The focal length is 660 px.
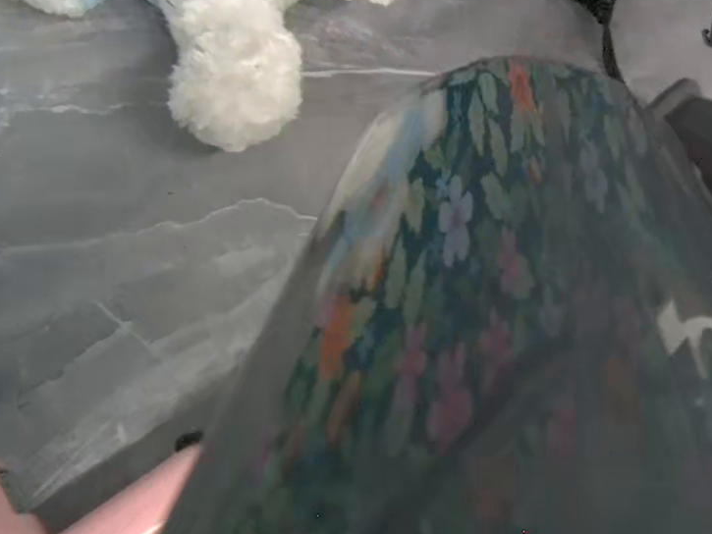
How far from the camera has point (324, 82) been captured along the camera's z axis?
0.47 meters

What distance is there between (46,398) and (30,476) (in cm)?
3.5

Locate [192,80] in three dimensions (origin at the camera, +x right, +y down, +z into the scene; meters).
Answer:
(-0.080, -0.094, 0.379)

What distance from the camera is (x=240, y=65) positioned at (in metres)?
0.38

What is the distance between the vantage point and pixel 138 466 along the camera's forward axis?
0.38m

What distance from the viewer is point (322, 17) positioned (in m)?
0.49

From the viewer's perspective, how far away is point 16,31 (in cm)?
48.3

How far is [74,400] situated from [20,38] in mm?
227

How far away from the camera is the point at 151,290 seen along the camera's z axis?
418mm

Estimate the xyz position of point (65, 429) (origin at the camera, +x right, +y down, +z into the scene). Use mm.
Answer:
(-135, 73, 392)

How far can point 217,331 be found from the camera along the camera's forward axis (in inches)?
16.06

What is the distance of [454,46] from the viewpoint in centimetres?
48.4

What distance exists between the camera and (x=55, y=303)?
41.6 centimetres

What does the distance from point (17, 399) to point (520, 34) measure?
14.84 inches

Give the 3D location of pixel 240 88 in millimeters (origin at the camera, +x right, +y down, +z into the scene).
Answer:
(-58, -92, 381)
